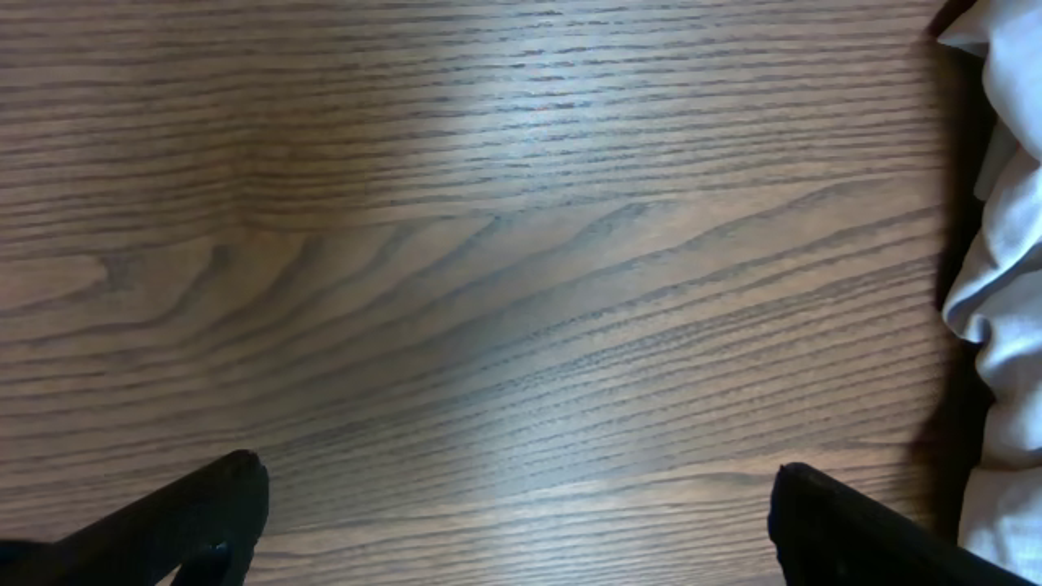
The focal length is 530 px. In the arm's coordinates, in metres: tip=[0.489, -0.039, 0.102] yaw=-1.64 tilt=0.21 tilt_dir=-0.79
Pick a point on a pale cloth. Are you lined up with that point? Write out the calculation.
Pale cloth: pixel (993, 308)
Going straight down, the gripper lands at: (480, 300)
Error right in the image ≈ 0.212 m
Error up in the image ≈ -0.005 m
Image right, in the arm's axes = (cos(yaw), sin(yaw)) = (cos(-1.64), sin(-1.64)) = (-0.069, -0.998)
Image up, in the arm's axes = (-sin(yaw), cos(yaw)) = (0.998, -0.069)
Move = error right × image right + error up × image up = 0.212 × (-0.069, -0.998) + (-0.005) × (0.998, -0.069) = (-0.020, -0.211) m
Goal = tip + move = (0.489, -0.039) + (-0.020, -0.211) = (0.469, -0.250) m
Distance to move = √((-0.020)² + (-0.211)²) = 0.212 m
Lined up (within 0.02 m)? 0.212 ≥ 0.02, so no
